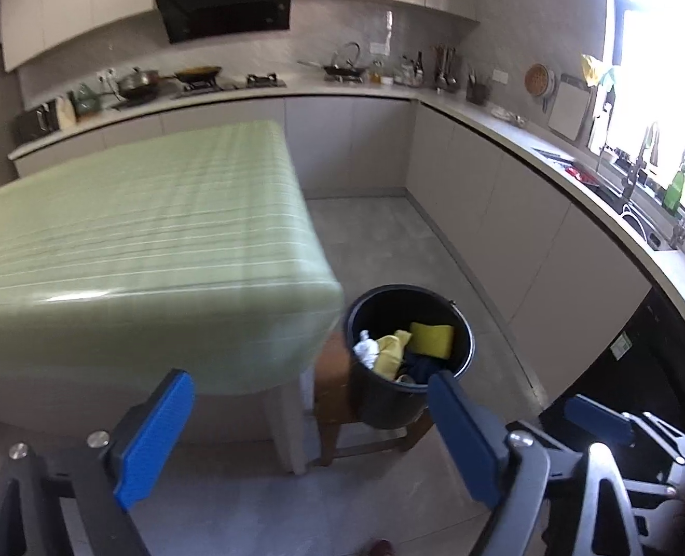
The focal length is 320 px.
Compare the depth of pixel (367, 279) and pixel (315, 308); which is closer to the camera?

pixel (315, 308)

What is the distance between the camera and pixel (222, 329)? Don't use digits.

thirty-two centimetres

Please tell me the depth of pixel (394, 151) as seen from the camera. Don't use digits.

two hundred nine centimetres

